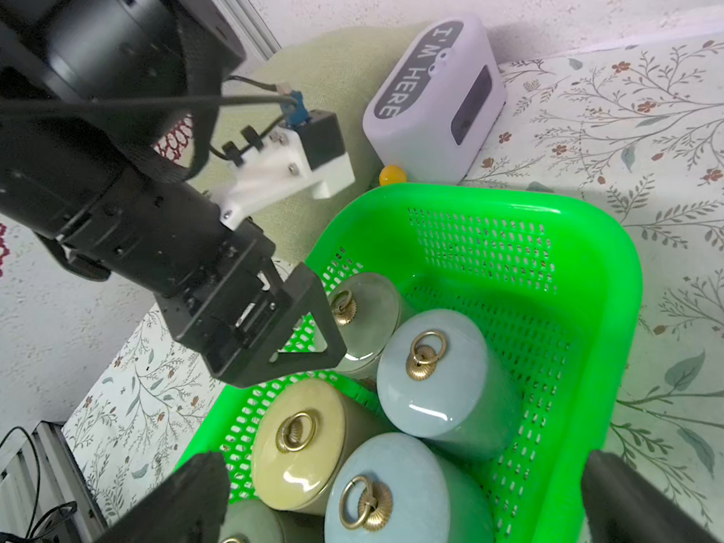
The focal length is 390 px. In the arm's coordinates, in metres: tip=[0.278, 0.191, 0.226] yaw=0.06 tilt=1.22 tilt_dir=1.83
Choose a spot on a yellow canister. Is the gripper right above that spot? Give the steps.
Yellow canister: at (314, 426)
Spot straight below the gripper: (530, 542)
Offset right in the picture ≈ -0.128 m
Offset up in the picture ≈ 0.063 m
Picture right, in the arm's axes = (cos(yaw), sin(yaw)) = (cos(0.06), sin(0.06)) = (0.998, 0.060)
Picture up, in the arm's axes = (-sin(yaw), cos(yaw)) = (-0.060, 0.998)
Move = offset right × picture right + offset up × picture up = -0.128 × (0.998, 0.060) + 0.063 × (-0.060, 0.998) = (-0.132, 0.055) m
Target = tip + move = (0.278, 0.191) + (-0.132, 0.055) = (0.146, 0.246) m
Distance to move = √((-0.132)² + 0.055²) = 0.143 m
Lined up (within 0.02 m)? 0.143 ≥ 0.02, so no
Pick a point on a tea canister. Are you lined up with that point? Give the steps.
Tea canister: at (449, 395)
Spot straight below the gripper: (530, 542)
Offset right in the picture ≈ -0.033 m
Offset up in the picture ≈ 0.068 m
Picture right, in the arm's axes = (cos(yaw), sin(yaw)) = (cos(0.06), sin(0.06)) = (0.998, 0.060)
Picture up, in the arm's axes = (-sin(yaw), cos(yaw)) = (-0.060, 0.998)
Move = offset right × picture right + offset up × picture up = -0.033 × (0.998, 0.060) + 0.068 × (-0.060, 0.998) = (-0.037, 0.066) m
Target = tip + move = (0.278, 0.191) + (-0.037, 0.066) = (0.241, 0.257) m
Distance to move = √((-0.037)² + 0.066²) = 0.076 m
Lined up (within 0.02 m)? 0.076 ≥ 0.02, so no
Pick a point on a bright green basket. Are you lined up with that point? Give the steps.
Bright green basket: at (529, 261)
Spot straight below the gripper: (530, 542)
Offset right in the picture ≈ 0.026 m
Offset up in the picture ≈ 0.179 m
Picture right, in the arm's axes = (cos(yaw), sin(yaw)) = (cos(0.06), sin(0.06)) = (0.998, 0.060)
Picture up, in the arm's axes = (-sin(yaw), cos(yaw)) = (-0.060, 0.998)
Move = offset right × picture right + offset up × picture up = 0.026 × (0.998, 0.060) + 0.179 × (-0.060, 0.998) = (0.015, 0.180) m
Target = tip + move = (0.278, 0.191) + (0.015, 0.180) = (0.293, 0.371) m
Distance to move = √(0.015² + 0.180²) = 0.181 m
Lined up (within 0.02 m)? 0.181 ≥ 0.02, so no
